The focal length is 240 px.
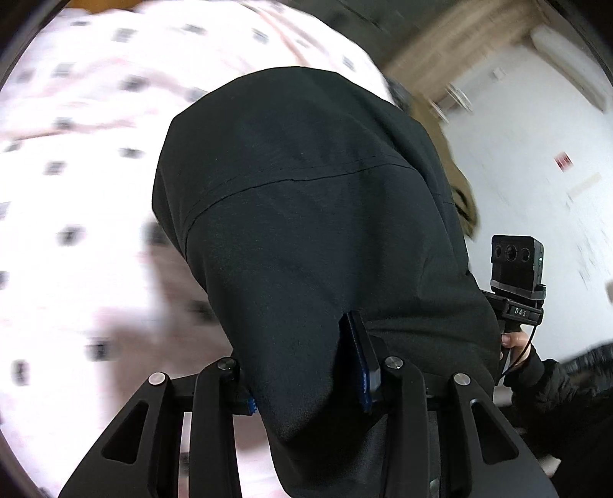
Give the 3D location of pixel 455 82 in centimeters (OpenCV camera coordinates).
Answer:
(120.7, -142.3, 124.2)

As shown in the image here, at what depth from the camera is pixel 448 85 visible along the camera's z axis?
1248 mm

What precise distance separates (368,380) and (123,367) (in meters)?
0.224

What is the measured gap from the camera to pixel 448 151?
2.351 ft

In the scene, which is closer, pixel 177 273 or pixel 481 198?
pixel 177 273

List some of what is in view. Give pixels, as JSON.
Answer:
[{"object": "black garment", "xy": [307, 215]}]

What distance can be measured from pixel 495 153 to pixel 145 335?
202.5 cm

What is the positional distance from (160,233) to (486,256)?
5.381ft

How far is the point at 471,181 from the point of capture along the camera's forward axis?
54.43 inches

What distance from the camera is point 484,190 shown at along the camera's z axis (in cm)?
127.6

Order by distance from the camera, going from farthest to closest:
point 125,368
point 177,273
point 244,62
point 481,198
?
point 481,198 → point 244,62 → point 177,273 → point 125,368

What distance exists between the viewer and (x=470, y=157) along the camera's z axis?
4.608 feet

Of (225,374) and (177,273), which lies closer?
(225,374)

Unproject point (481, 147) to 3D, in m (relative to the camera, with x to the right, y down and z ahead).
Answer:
(1.344, -0.846, 1.306)

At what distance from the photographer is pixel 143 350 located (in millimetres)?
174

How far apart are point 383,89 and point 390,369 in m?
0.824

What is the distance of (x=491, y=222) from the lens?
1.206 metres

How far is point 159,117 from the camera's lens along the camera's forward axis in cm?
26.9
